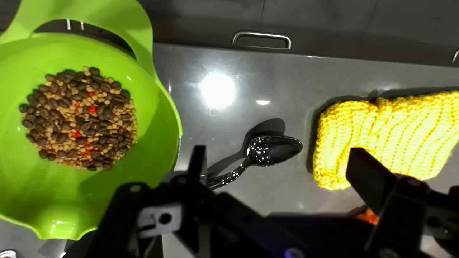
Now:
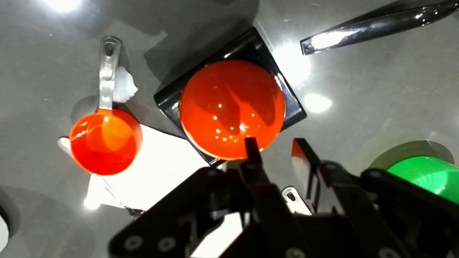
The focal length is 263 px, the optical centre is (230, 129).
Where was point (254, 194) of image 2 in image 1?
on the gripper
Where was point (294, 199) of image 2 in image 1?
out of view
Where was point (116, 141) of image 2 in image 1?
out of view
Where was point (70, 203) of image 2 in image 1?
out of view
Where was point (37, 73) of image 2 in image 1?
out of view
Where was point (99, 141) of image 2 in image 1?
out of view
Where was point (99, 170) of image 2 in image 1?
out of view
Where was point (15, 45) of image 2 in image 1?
out of view
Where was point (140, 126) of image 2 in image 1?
out of view
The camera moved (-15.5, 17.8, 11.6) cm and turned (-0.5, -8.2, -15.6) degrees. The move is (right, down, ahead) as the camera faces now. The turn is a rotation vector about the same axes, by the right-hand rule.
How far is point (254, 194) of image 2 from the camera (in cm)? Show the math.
In image 1: it moves with the camera, so can't triangulate
Depth ≈ 9.8 cm
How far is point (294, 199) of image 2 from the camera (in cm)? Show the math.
In image 1: out of view, so can't triangulate
Depth ≈ 37.9 cm
